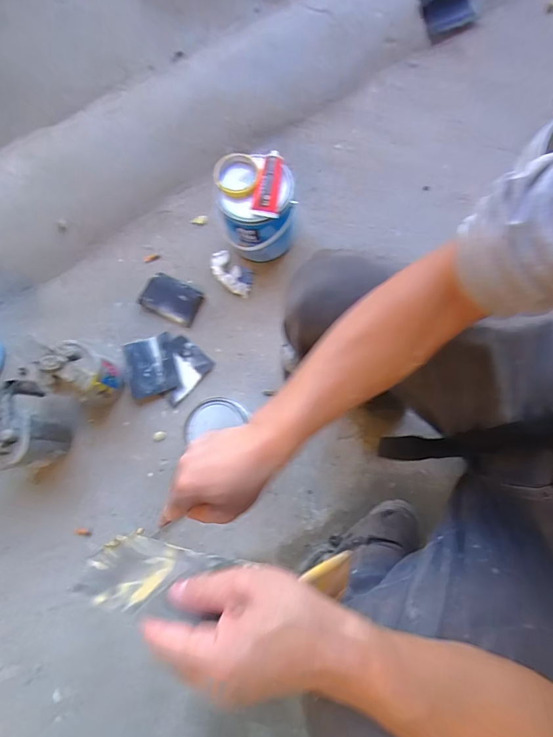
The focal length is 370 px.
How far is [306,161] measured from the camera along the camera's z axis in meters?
0.93

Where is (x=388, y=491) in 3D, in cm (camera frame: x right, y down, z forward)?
(22.6, 24.8, 75.6)

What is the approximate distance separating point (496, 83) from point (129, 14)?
1051 millimetres

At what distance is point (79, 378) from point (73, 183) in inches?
20.75

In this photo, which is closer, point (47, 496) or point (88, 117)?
point (47, 496)

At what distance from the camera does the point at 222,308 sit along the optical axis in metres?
0.87

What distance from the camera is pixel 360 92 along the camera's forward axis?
0.98m

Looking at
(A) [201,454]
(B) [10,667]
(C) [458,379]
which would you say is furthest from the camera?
(B) [10,667]

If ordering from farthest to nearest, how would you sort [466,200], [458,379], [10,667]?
[466,200]
[10,667]
[458,379]

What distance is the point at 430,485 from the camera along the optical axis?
2.438 ft

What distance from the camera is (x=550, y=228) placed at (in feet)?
0.72

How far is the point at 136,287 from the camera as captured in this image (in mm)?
896

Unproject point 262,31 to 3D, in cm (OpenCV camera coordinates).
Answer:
(-3.7, -87.7, 97.2)

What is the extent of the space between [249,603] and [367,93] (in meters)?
1.17

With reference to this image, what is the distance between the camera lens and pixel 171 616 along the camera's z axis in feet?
0.81

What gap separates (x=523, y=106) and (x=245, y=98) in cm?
71.7

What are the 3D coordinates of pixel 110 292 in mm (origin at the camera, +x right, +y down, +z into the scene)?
(-400, -182, 897)

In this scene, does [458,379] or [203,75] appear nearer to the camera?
[458,379]

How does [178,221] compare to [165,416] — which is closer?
[165,416]

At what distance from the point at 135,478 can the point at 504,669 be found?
70.1cm

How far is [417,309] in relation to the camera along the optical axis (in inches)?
11.52

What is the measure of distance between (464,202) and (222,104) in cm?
64.3

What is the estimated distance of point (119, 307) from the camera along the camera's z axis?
887 mm
